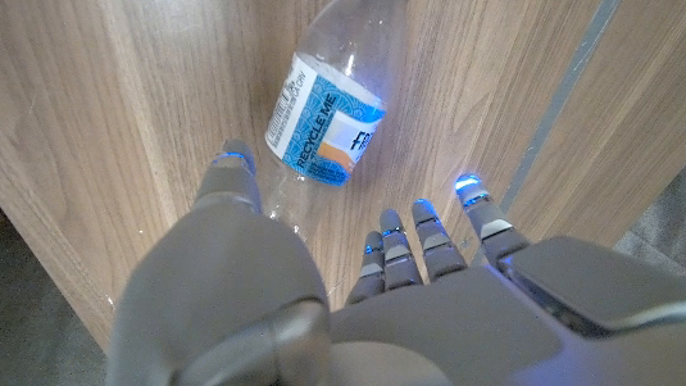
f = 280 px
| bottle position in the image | column 328, row 105 |
